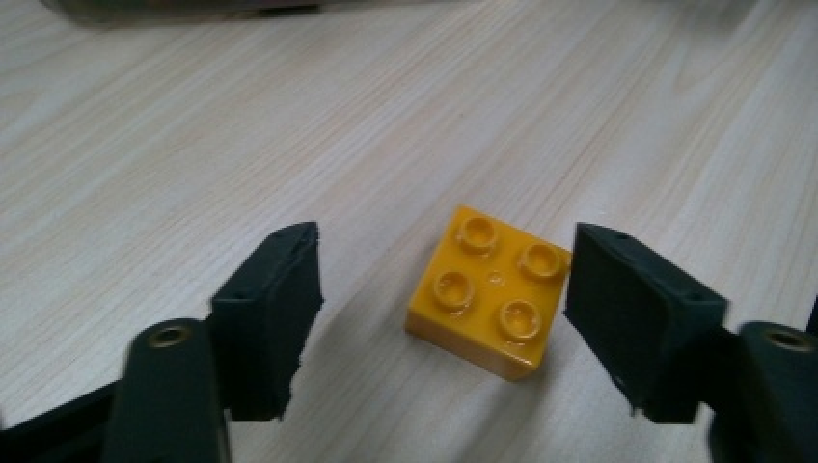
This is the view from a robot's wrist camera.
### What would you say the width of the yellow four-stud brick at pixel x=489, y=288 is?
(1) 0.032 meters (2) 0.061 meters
1

